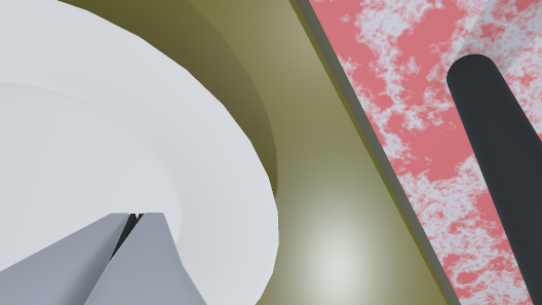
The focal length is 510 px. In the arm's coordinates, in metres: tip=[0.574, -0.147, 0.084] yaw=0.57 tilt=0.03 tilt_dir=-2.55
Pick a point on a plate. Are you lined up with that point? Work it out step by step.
Plate: pixel (125, 150)
Spot straight below the gripper: (219, 51)
Gap right in the image: about -0.050 m
Gap up in the image: about -0.051 m
Image right, in the arm's axes = (cos(yaw), sin(yaw)) = (cos(0.57), sin(0.57)) = (0.842, 0.540)
Image up, in the arm's axes = (-sin(yaw), cos(yaw)) = (-0.540, 0.842)
Move = gap right * image right + gap up * image up = -0.050 * (0.842, 0.540) + (-0.051) * (-0.540, 0.842) = (-0.015, -0.070) m
New position = tip + move = (0.574, -0.147) + (-0.015, -0.070) = (0.559, -0.217) m
Length of the move = sqrt((-0.015)^2 + (-0.070)^2) = 0.072 m
Lined up (within 0.02 m)? 0.072 >= 0.02, so no
